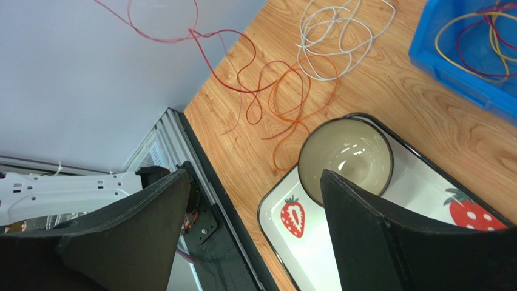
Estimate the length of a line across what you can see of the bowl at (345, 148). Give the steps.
Real span ≈ 12.8 cm
Opposite edges: (297, 168), (391, 151)
Apparent span = sqrt((391 - 297)^2 + (168 - 151)^2) = 96 px
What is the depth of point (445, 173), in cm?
32.2
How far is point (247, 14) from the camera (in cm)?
69.1
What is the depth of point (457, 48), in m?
0.346
